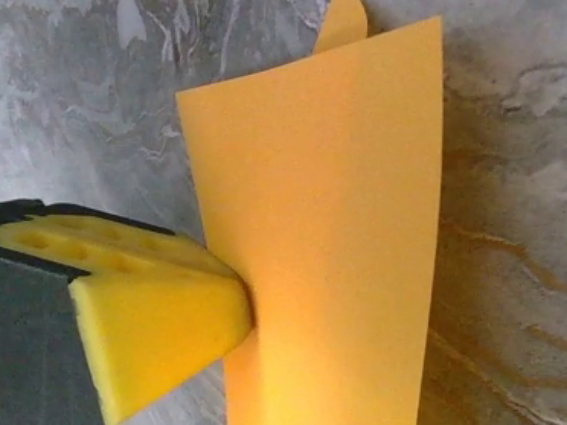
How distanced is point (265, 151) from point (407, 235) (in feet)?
0.137

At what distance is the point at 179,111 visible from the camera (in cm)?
15.5

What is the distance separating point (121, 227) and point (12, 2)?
18.9cm

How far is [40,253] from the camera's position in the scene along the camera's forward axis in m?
0.137

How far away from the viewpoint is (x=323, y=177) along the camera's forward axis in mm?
103

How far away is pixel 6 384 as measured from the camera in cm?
13.4

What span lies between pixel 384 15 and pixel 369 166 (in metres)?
0.023

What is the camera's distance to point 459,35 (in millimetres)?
81

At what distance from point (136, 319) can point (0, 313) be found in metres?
0.031

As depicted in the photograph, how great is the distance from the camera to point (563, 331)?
2.95 inches

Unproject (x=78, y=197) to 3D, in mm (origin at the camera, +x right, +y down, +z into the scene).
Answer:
(-91, -6, 269)

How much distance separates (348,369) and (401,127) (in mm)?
45

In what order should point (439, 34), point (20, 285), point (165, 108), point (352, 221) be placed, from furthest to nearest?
point (165, 108) → point (20, 285) → point (352, 221) → point (439, 34)

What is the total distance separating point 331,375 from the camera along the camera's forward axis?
0.359 feet

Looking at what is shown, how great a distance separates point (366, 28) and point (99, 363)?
8.5 cm

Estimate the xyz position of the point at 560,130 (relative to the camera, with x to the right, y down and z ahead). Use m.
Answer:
(0.033, -0.010, 0.071)

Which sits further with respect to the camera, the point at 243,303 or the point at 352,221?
the point at 243,303

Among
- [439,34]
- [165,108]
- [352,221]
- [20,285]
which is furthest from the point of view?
[165,108]

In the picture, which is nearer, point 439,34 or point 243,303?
point 439,34

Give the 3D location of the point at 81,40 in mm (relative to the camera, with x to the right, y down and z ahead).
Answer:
(-72, -61, 219)

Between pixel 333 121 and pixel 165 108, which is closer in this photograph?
pixel 333 121

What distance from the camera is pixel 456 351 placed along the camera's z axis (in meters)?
0.091

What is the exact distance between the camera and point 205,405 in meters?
0.190
